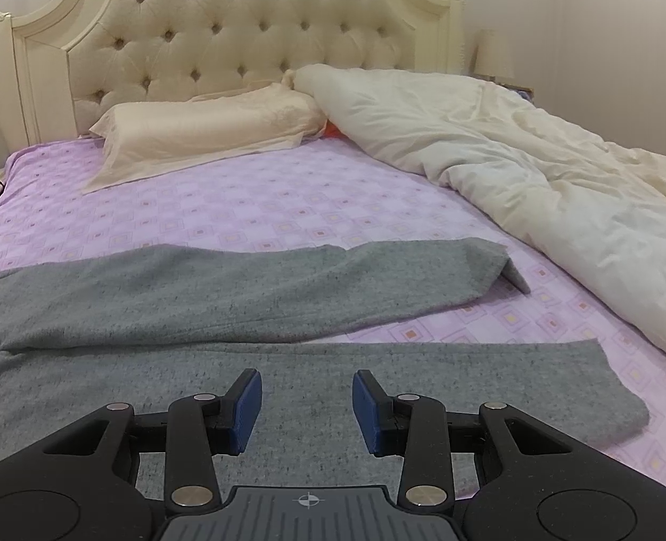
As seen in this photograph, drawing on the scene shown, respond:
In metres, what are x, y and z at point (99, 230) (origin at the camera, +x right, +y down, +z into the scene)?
(-0.378, -0.070, 0.564)

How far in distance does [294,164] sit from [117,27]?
749 millimetres

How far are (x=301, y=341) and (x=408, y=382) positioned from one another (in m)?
0.108

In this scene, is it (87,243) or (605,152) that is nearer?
(87,243)

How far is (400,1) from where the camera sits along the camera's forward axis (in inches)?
49.22

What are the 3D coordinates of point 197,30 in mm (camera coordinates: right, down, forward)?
(-402, -750, 1010)

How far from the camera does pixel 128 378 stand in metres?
0.312

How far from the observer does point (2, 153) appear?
0.922 meters

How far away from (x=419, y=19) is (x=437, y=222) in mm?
1189

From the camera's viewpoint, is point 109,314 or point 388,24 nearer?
point 109,314

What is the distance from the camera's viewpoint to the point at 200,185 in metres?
0.708

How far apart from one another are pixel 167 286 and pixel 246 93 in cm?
90.9

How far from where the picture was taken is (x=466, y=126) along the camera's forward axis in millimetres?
853

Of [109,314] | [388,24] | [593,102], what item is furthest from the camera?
[593,102]

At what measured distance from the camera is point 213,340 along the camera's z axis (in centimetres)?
35.2

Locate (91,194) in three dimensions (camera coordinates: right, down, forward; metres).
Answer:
(-0.500, -0.164, 0.707)

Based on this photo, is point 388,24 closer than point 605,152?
No

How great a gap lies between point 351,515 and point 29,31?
1379 millimetres

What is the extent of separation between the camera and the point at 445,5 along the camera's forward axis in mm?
1320

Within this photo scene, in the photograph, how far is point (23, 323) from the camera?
1.064 feet

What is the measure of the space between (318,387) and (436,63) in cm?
154.3

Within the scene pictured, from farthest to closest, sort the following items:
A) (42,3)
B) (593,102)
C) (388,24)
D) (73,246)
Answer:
1. (593,102)
2. (388,24)
3. (42,3)
4. (73,246)

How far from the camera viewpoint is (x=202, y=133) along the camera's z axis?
2.798ft
